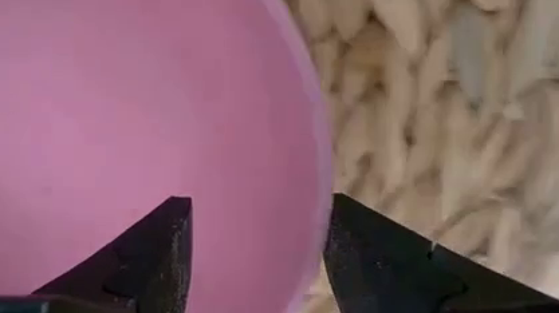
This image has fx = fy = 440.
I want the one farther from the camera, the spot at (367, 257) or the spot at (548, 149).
The spot at (548, 149) is deeper.
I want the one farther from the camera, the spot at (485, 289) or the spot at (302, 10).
The spot at (302, 10) is deeper.
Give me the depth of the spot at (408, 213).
16.1 centimetres, roughly.
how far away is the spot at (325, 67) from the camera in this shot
Looks like 14.6 centimetres.
